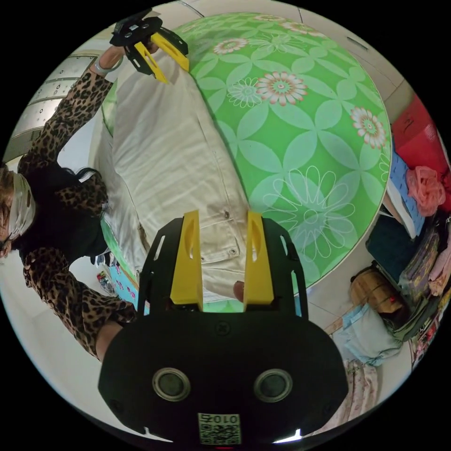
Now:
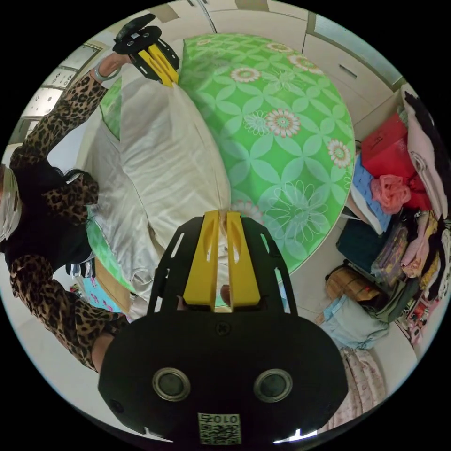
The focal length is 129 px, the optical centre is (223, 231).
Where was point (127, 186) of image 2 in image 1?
[122, 187]
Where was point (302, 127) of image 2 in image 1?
[310, 90]
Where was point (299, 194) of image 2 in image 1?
[313, 188]
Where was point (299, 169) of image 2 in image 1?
[310, 149]
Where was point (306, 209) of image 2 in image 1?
[321, 210]
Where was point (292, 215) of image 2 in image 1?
[301, 219]
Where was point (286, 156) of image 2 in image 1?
[289, 130]
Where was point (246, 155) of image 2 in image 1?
[232, 136]
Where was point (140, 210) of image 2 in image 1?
[133, 211]
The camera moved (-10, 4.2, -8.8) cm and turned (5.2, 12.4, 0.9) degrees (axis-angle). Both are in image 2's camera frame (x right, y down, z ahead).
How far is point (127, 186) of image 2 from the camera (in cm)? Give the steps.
In image 1: (122, 187)
Lens distortion: too large to triangulate
Estimated depth ≈ 41.3 cm
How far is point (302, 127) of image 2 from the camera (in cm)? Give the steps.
In image 1: (310, 90)
Lens distortion: too large to triangulate
Estimated depth ≈ 27.5 cm
